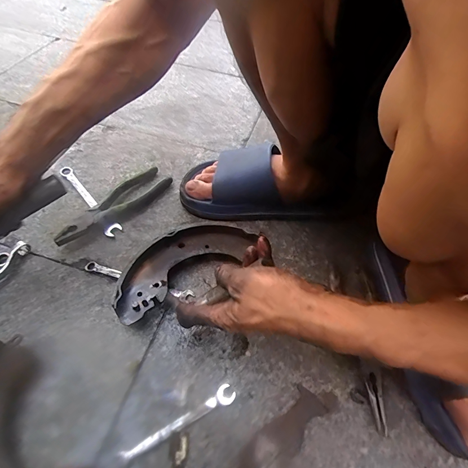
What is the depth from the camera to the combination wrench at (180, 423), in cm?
33.2
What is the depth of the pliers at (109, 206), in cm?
49.6
